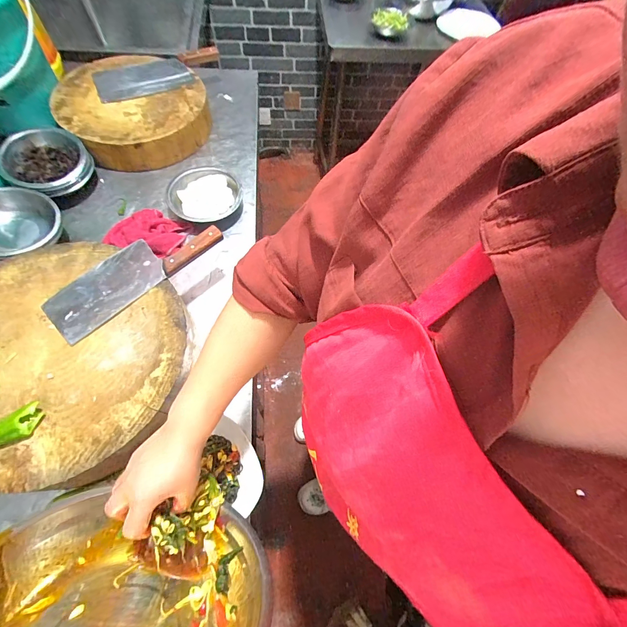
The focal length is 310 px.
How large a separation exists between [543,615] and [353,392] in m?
0.144

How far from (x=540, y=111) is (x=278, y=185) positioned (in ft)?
5.751

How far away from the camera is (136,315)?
1.635 feet

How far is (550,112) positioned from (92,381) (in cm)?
56.5

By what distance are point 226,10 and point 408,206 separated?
1.571 meters

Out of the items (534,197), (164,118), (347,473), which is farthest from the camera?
(164,118)

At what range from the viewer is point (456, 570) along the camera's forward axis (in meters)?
0.178

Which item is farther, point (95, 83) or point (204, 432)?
point (95, 83)

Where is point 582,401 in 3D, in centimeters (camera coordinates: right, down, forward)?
(11.9, 3.9, 13.9)

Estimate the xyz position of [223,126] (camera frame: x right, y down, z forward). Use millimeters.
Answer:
(-242, -497, 832)

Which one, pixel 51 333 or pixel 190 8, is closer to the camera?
pixel 51 333

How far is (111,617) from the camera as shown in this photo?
30.7 centimetres

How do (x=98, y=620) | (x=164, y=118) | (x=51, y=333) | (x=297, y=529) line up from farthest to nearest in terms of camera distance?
(x=297, y=529)
(x=164, y=118)
(x=51, y=333)
(x=98, y=620)

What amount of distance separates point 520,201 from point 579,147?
0.073 feet

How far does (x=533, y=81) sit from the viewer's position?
0.504 ft

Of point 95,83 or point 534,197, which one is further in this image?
point 95,83

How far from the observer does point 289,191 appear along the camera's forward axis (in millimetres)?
1744

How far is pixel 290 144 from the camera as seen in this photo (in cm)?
176.3

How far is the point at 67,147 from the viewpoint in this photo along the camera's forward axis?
678 millimetres

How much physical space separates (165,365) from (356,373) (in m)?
0.353

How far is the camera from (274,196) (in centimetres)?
171.6

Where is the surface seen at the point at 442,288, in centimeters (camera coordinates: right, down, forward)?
(7.3, -1.4, 17.8)

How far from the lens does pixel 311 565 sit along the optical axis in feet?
3.410
